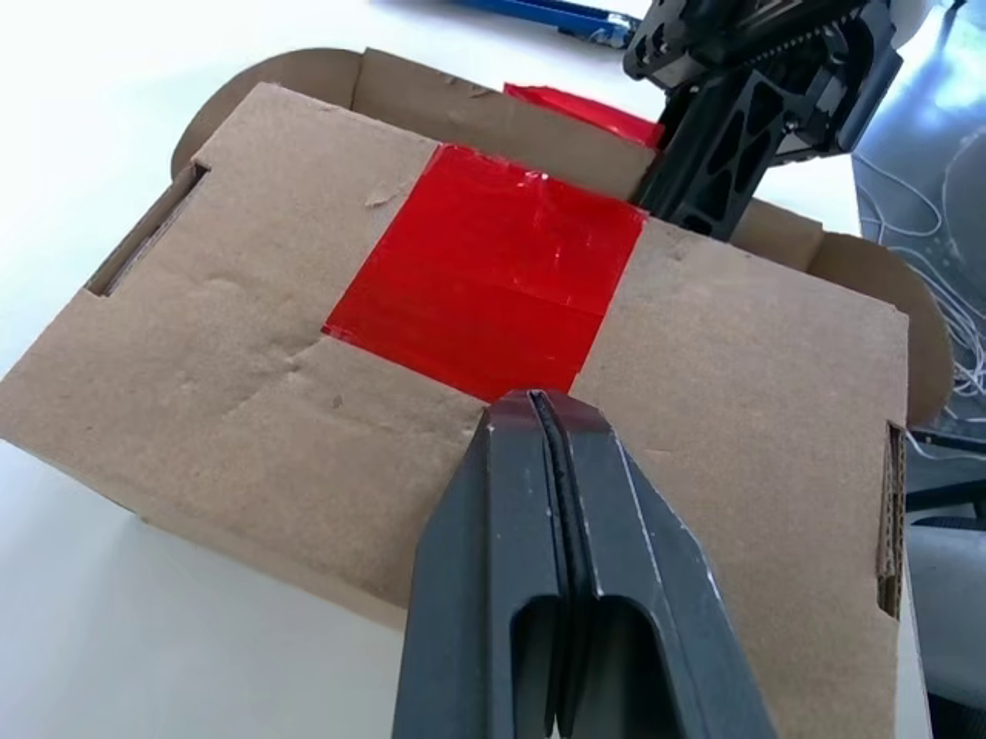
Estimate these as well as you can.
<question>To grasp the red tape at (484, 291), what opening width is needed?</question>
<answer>1.8 inches</answer>
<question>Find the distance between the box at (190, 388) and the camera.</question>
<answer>4.0 inches</answer>
